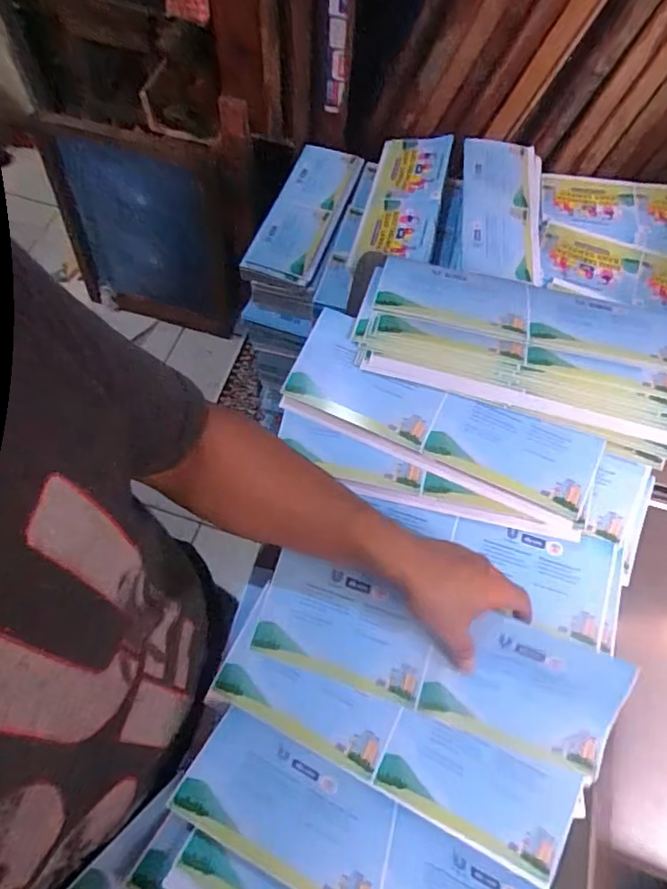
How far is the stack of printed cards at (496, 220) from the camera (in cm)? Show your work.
Opposite edges: (500, 141), (500, 278)
Real span ≈ 21.6 cm
Span in the image = 278 - 141 = 137 px
Focal length ≈ 550 px
Depth = focal length × real span / span in the image = 550 × 21.6 / 137 = 86.7 cm
